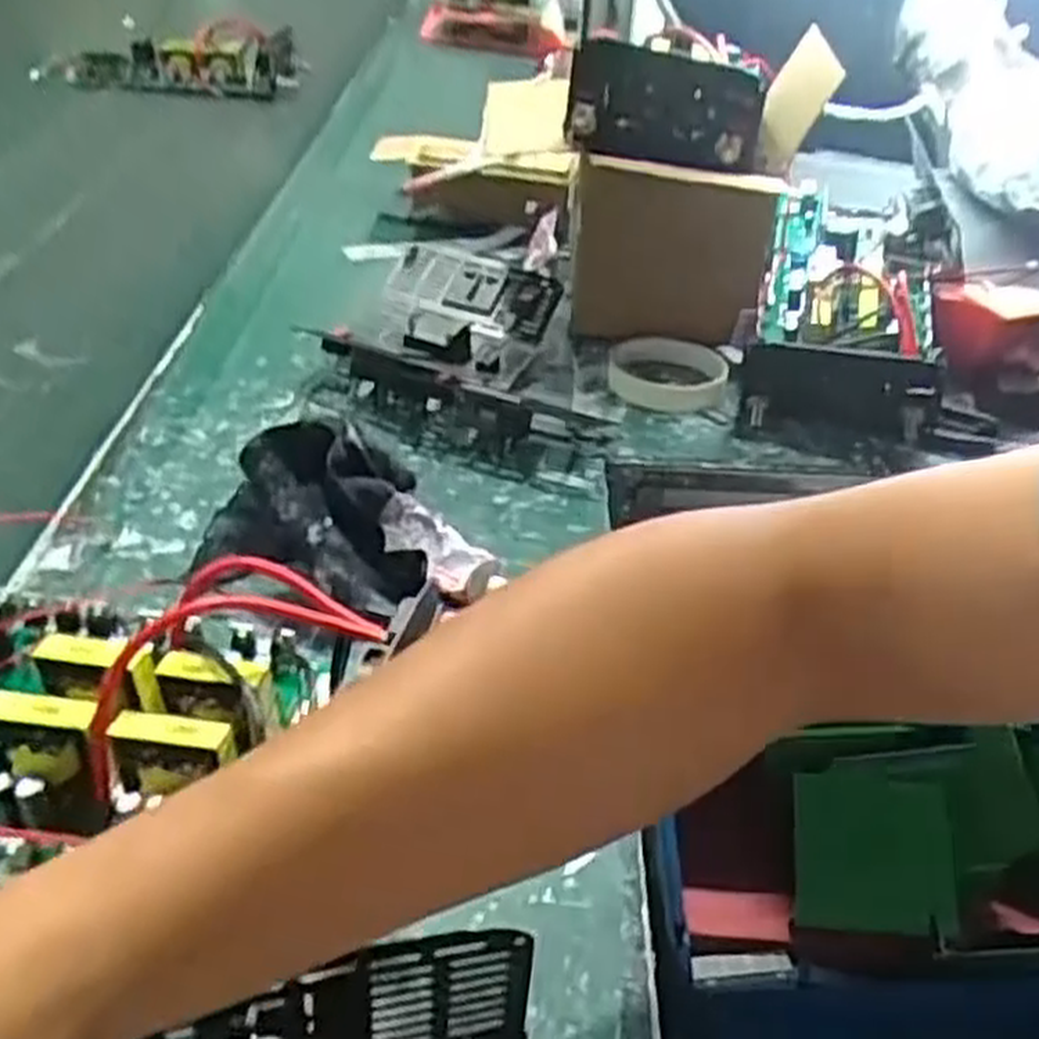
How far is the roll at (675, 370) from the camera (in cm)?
73.8
